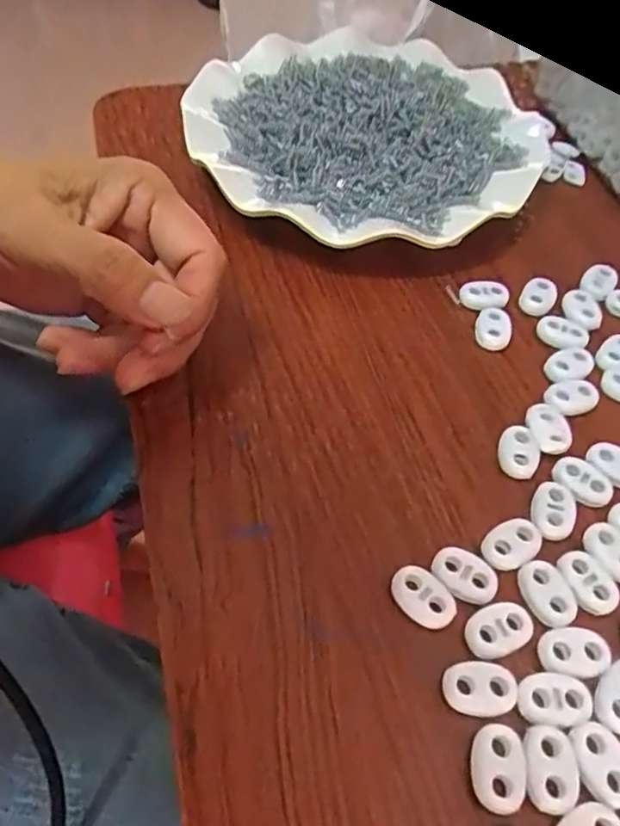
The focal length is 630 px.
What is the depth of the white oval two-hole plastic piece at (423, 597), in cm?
21.2
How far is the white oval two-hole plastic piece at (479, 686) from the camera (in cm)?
19.6
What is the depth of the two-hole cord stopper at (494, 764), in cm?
18.3
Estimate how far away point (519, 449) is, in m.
0.244
